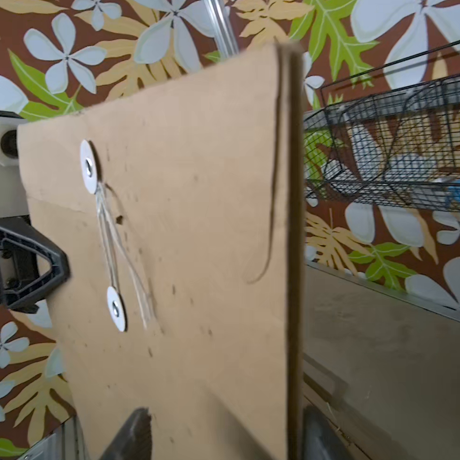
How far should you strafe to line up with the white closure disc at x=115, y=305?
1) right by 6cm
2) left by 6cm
2
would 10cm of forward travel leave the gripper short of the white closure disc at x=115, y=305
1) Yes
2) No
2
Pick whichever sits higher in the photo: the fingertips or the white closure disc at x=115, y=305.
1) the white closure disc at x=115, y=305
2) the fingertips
1
